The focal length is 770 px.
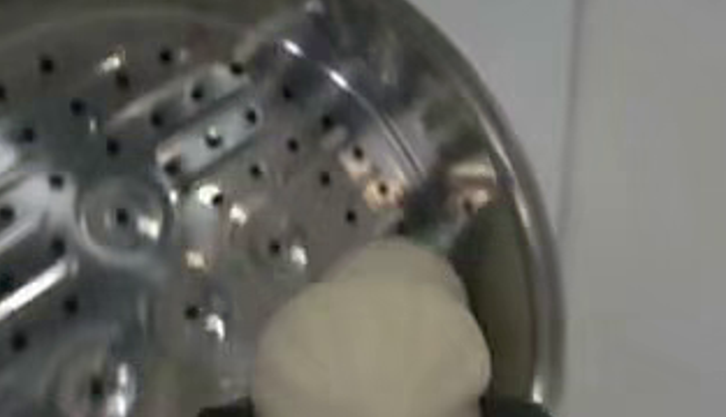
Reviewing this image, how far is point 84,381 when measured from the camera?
1.006ft

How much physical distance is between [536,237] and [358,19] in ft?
0.41

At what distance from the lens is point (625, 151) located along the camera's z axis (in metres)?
0.62

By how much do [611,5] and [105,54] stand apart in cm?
48.8

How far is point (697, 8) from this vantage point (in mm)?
612

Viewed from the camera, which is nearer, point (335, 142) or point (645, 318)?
point (335, 142)

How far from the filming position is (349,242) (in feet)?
1.24

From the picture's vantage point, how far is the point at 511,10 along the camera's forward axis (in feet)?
2.14

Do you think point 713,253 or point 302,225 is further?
point 713,253

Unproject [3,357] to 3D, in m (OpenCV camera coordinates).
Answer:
(-0.141, 0.059, 0.295)

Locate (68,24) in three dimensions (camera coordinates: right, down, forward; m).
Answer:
(-0.130, -0.081, 0.336)

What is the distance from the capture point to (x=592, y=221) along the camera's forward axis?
60.9cm

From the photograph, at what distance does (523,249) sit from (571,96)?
0.35 meters

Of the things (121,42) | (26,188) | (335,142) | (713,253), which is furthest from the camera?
(713,253)

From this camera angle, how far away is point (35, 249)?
12.22 inches

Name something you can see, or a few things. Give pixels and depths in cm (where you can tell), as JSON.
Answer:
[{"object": "steamer wall", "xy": [527, 297], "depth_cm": 33.2}, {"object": "tray", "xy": [100, 265], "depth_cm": 32.1}, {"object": "bun", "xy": [374, 369]}]

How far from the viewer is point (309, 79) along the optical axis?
0.39 meters

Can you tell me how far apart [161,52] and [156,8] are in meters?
0.02
